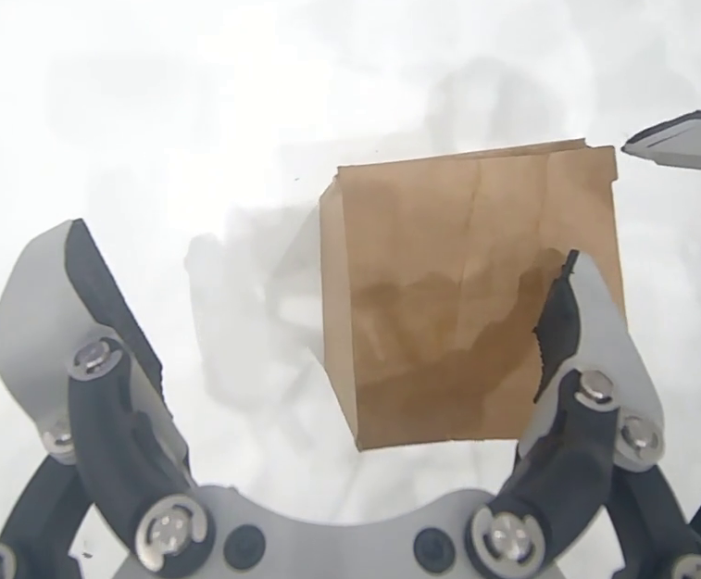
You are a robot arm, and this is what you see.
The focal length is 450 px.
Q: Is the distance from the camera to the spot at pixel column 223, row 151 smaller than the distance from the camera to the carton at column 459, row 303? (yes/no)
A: no
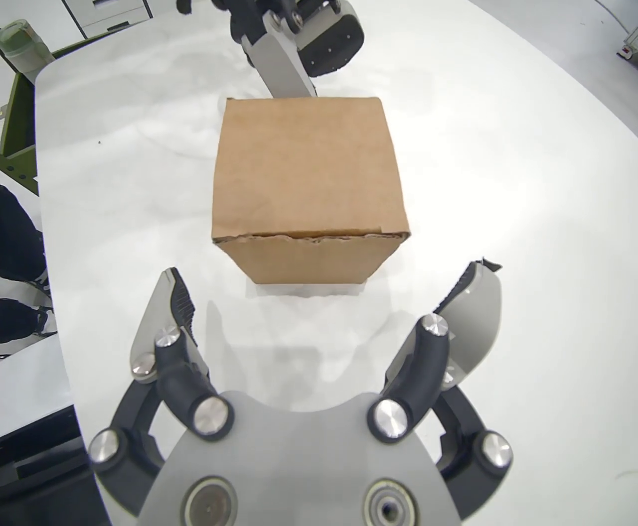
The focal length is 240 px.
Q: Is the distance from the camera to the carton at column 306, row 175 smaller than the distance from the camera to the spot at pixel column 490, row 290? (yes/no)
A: no
